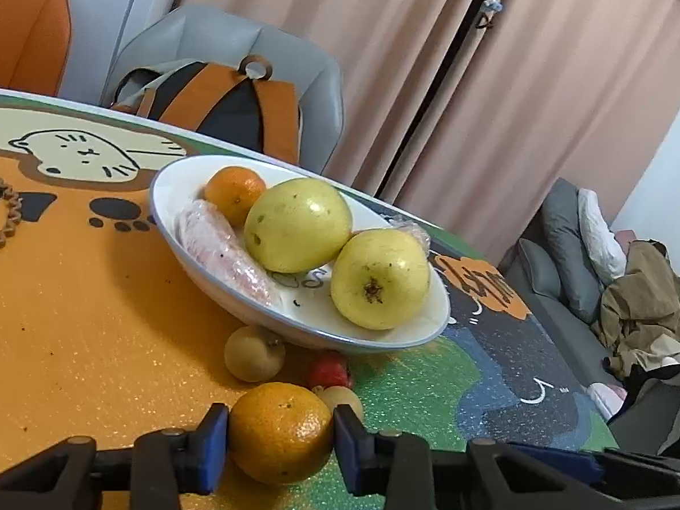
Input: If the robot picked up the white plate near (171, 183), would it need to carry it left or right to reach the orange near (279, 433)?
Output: right
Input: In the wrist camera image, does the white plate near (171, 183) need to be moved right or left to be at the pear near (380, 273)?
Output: right
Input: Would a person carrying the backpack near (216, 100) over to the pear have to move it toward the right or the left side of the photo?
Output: right
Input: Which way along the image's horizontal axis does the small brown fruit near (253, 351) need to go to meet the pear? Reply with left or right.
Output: right
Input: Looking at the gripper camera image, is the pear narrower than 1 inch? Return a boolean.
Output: false
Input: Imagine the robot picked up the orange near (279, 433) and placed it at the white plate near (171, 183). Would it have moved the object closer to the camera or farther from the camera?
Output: farther
